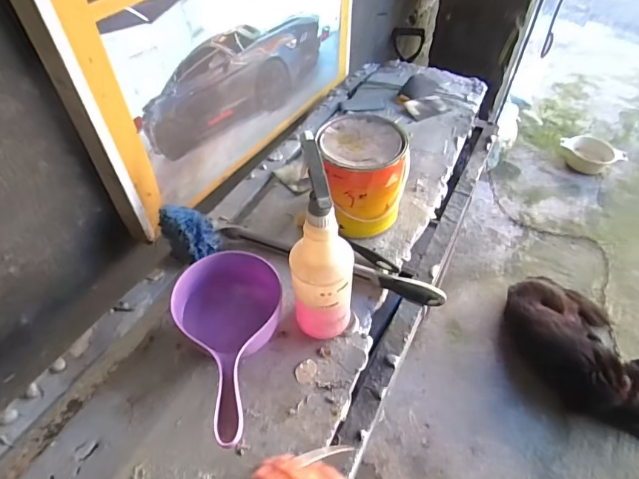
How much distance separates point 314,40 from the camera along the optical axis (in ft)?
3.339

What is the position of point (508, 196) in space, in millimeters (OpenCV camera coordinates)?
(1007, -231, 2241)

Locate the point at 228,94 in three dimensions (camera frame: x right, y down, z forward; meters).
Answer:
(-0.179, -0.286, 0.827)

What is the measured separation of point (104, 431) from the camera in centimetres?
55.5

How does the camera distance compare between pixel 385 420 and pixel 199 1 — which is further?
pixel 385 420

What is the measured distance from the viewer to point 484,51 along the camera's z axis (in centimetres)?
149.1

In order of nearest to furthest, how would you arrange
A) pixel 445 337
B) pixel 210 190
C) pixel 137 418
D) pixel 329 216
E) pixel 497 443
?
pixel 329 216 → pixel 137 418 → pixel 210 190 → pixel 497 443 → pixel 445 337

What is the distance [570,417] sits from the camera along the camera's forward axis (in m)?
1.444

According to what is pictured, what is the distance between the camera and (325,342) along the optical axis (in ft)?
2.093

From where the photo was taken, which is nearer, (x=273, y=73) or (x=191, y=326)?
(x=191, y=326)

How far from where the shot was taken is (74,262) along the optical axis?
2.429ft

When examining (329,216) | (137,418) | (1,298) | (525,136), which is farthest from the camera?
(525,136)

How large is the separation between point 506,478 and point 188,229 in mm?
1281

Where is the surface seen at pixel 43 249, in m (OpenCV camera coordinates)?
(-0.445, 0.016, 0.677)

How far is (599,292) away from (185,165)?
1.788 meters

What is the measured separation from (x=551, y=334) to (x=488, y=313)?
26.5 centimetres

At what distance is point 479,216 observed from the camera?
83.76 inches

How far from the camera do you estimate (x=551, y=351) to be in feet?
4.893

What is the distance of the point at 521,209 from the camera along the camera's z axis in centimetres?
215.9

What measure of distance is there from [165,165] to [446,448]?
1249 millimetres

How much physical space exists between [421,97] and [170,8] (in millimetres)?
677

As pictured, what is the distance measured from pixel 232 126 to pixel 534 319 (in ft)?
4.276
